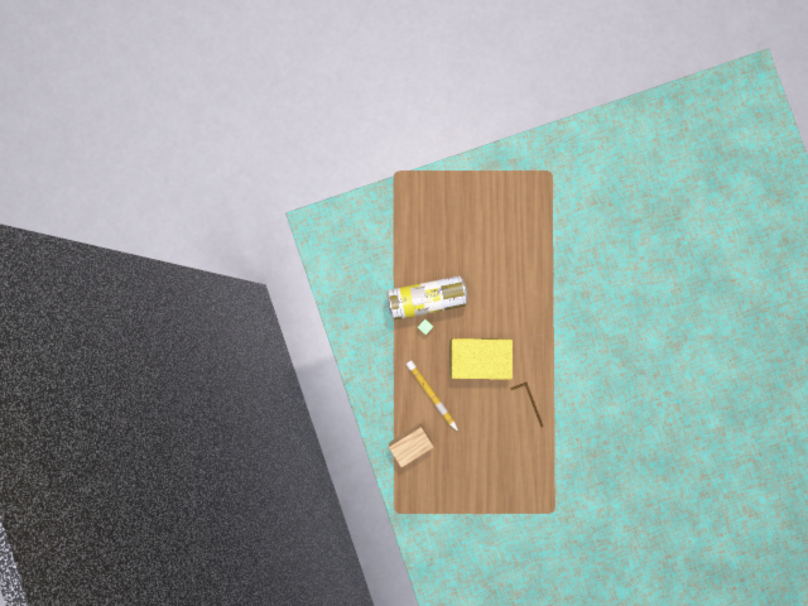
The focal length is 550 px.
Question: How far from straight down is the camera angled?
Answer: 1°.

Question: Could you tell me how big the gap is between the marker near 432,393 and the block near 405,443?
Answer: 0.039 metres.

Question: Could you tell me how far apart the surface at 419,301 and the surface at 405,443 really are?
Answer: 0.242 metres.

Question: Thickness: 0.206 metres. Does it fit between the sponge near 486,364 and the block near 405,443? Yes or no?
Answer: No.

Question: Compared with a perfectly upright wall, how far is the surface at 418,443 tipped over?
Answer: 90°.

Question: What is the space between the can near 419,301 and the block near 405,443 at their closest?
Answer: 0.185 metres.

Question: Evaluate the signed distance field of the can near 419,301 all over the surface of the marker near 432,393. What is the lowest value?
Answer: 0.076 metres.

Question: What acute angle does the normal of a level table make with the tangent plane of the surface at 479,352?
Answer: 90°.

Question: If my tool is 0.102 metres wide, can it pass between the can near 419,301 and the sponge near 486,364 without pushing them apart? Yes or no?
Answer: No.

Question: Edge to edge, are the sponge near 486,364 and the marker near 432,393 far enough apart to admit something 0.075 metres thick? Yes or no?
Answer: No.

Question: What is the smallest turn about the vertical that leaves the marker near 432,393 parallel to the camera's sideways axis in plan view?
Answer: 55°.

